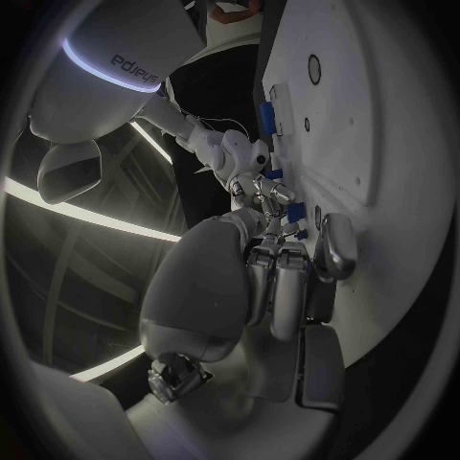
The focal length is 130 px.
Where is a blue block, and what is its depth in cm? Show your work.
Position in the image: (267, 114)
Edges: (265, 103), (271, 134)
Apparent size = sqrt((271 - 265)^2 + (134 - 103)^2) = 32 px
True size: about 5.2 cm
Distance from the camera = focal length * true size / apparent size = 130 * 5.2 / 32 = 21.1 cm
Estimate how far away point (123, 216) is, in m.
1.84
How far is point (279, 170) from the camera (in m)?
0.24
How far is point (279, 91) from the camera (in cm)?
14.3
